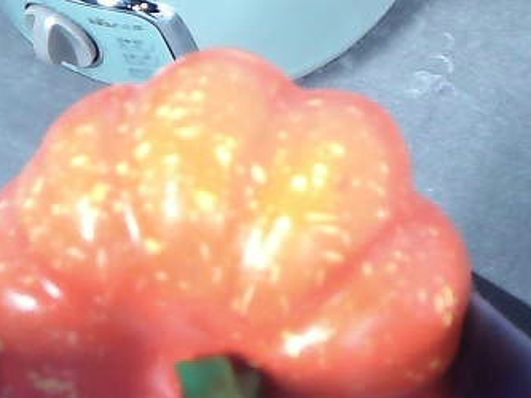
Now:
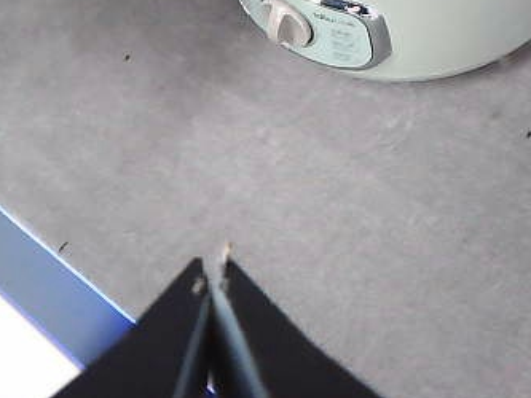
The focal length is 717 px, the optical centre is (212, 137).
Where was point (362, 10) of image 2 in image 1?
[151, 7]
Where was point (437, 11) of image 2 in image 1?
[244, 0]
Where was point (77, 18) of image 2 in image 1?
out of view
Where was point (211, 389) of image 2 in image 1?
on the gripper
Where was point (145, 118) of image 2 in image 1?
out of view
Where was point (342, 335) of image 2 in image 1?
out of view
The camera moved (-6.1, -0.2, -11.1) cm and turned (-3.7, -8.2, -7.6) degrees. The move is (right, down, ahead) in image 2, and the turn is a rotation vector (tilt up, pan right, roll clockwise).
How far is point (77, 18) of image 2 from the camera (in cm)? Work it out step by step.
Same point in image 1: out of view, so can't triangulate
Depth ≈ 60.7 cm
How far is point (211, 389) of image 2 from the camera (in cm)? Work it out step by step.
Same point in image 1: it moves with the camera, so can't triangulate
Depth ≈ 12.0 cm
